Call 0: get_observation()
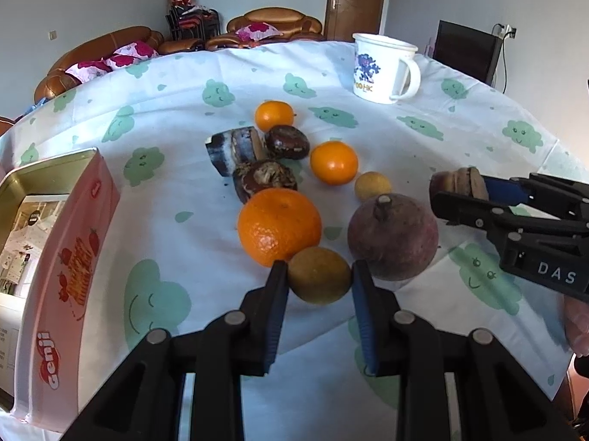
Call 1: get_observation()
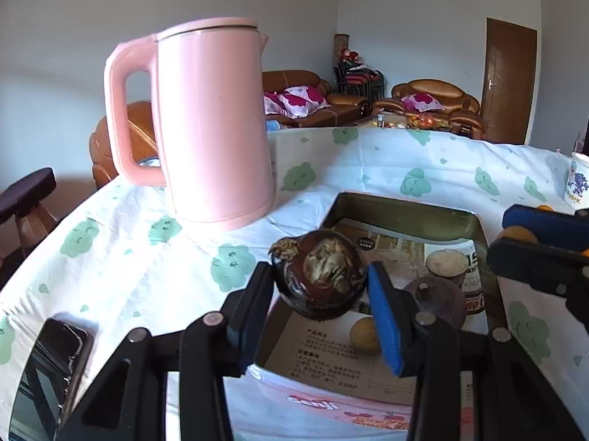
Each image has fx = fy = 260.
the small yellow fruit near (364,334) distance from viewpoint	151 mm.
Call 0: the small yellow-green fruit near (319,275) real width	27 mm.
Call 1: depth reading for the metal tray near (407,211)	259 mm.
